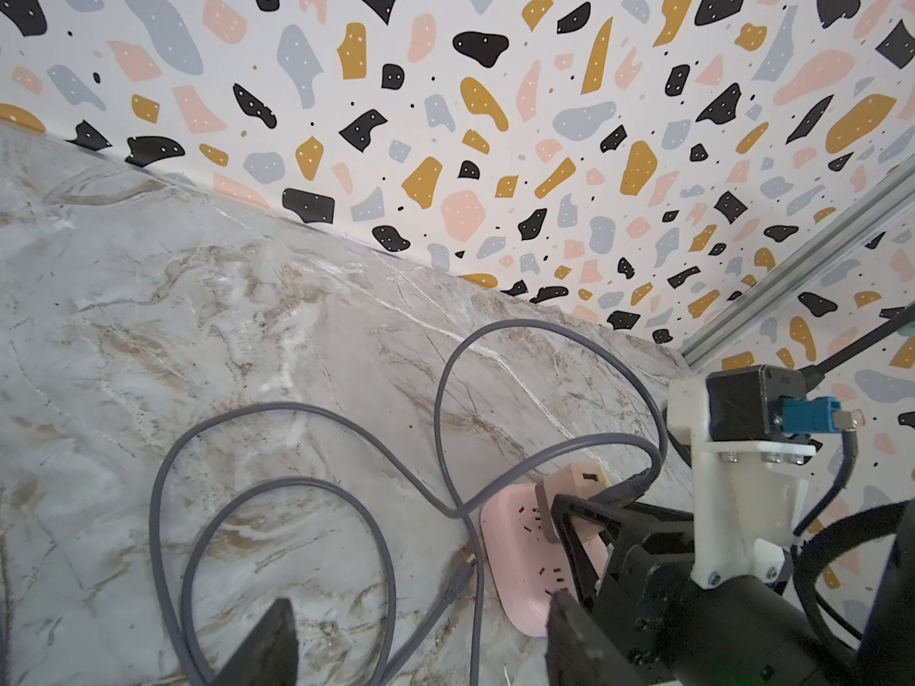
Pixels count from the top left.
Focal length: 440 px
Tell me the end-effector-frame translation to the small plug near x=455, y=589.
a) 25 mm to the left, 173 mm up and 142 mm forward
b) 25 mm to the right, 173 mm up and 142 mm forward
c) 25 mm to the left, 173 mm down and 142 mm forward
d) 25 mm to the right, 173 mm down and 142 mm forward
d

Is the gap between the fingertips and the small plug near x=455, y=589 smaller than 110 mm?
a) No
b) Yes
a

